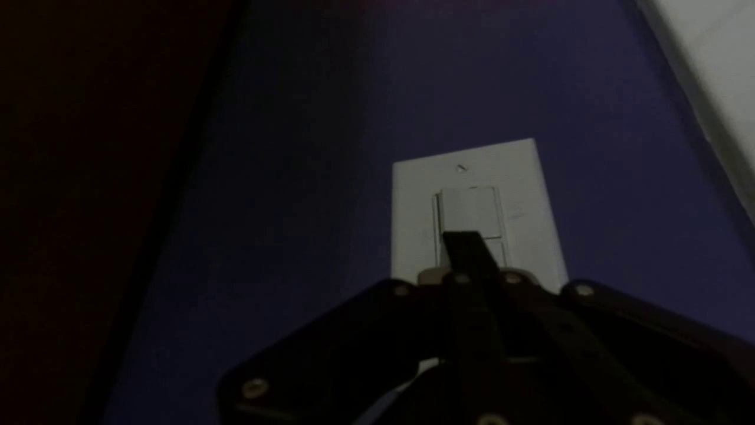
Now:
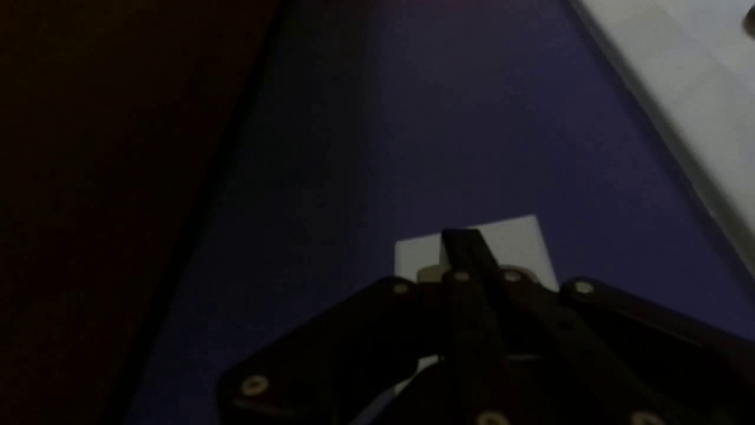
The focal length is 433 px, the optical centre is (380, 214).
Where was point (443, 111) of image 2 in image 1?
[445, 25]
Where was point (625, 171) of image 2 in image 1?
[627, 93]
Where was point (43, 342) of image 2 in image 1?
[50, 251]
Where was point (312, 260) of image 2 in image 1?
[309, 178]
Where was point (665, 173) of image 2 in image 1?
[667, 95]
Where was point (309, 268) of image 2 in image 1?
[306, 186]
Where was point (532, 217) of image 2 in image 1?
[529, 138]
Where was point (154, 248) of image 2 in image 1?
[150, 163]
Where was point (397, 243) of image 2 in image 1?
[394, 163]
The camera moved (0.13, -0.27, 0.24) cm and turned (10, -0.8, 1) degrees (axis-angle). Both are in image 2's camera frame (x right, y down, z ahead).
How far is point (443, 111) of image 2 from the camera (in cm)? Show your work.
Same point in image 1: (445, 25)
Lens distortion: small
Without the rotation = (445, 25) rotated by (-10, 0.8, -1) degrees = (445, 108)
Shift in y = 108 − 111 = -3 px, too small to triangulate
Depth by eye ≈ 31.5 cm
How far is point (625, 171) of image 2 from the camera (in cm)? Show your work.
Same point in image 1: (627, 93)
Lens distortion: small
Without the rotation = (627, 93) rotated by (-10, 0.8, -1) degrees = (625, 167)
Shift in y = 167 − 171 = -4 px, too small to triangulate
Depth by eye ≈ 23.3 cm
